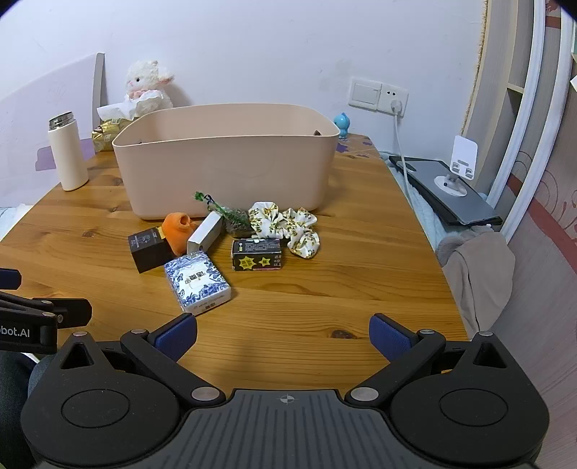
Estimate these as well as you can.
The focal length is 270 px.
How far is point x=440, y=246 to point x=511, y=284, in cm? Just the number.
23.5

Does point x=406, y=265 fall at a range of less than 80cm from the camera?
yes

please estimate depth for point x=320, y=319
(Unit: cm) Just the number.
24.7

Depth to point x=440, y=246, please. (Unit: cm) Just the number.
49.0

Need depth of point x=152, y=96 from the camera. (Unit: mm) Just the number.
559

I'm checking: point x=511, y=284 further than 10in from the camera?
yes

